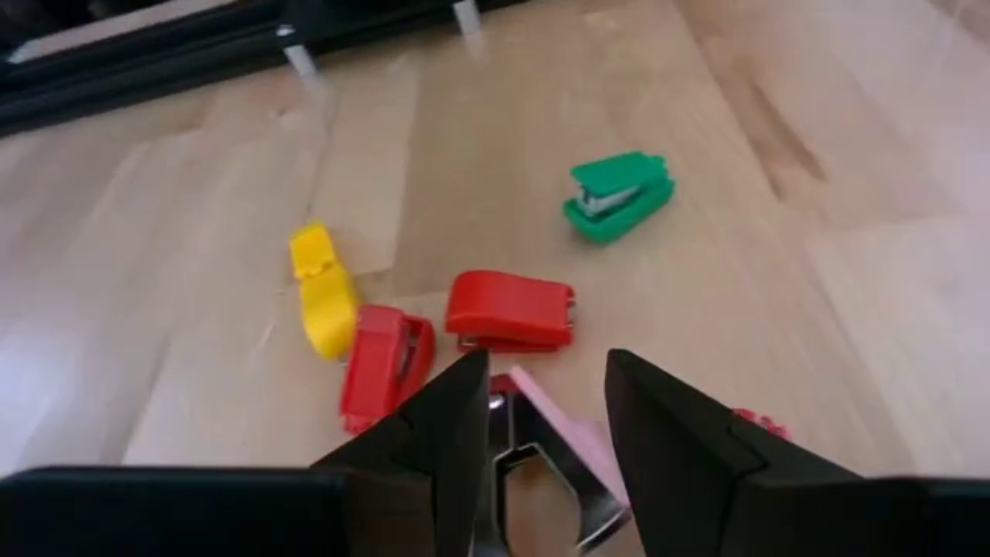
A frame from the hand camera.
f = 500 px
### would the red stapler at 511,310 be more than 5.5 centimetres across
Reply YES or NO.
NO.

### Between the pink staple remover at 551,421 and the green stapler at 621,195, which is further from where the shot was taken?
The green stapler is the more distant one.

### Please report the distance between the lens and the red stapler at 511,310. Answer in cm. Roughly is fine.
Around 15 centimetres.

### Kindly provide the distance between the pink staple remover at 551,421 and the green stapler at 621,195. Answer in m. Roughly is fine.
Best guess: 0.08 metres.

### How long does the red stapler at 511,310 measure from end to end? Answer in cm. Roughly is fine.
4 centimetres.

